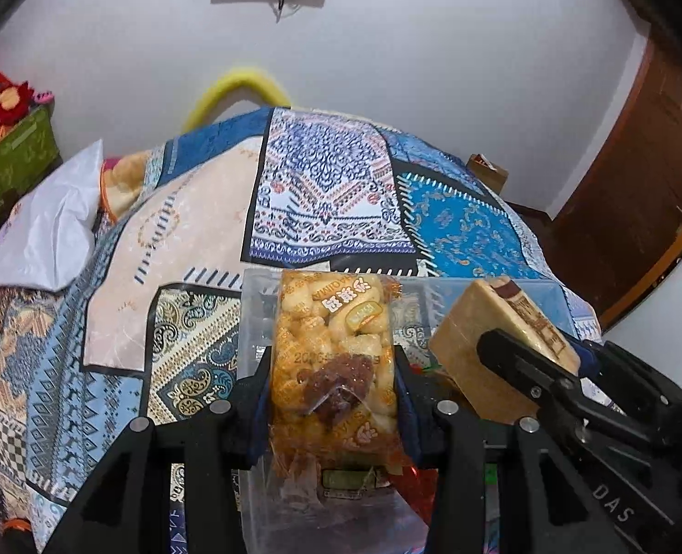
1. What's the z-distance of the point at (111, 419) from the camera?
~14.2 centimeters
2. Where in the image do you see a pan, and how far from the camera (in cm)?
can't see any pan
3. Can you estimate how far the point at (324, 169) is from the point at (160, 211)?
~19.4 centimeters
4. Does the photo show a patchwork quilt? Write 1 for yes and 0 for no.
1
